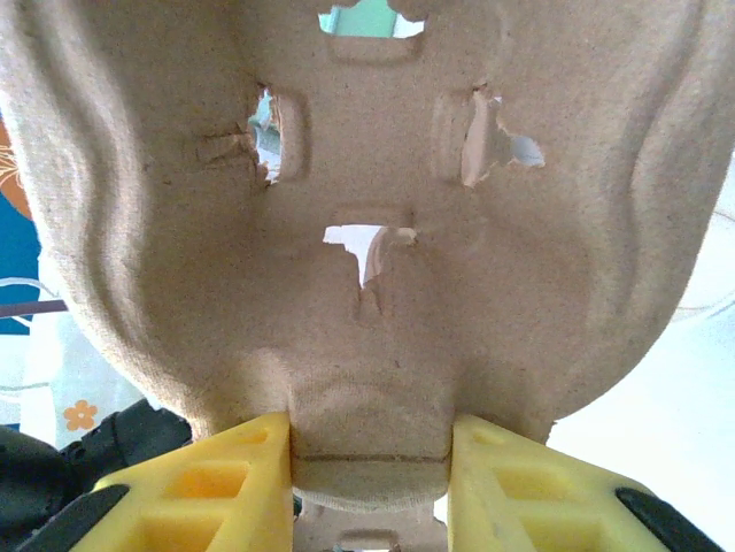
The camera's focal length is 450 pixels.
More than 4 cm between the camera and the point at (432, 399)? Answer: Yes.
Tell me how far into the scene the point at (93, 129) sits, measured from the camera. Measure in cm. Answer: 6.5 cm.
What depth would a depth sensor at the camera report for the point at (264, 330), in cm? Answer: 8.8 cm.
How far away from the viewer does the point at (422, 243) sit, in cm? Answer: 9.7 cm.
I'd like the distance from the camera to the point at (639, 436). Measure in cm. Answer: 30.4 cm.
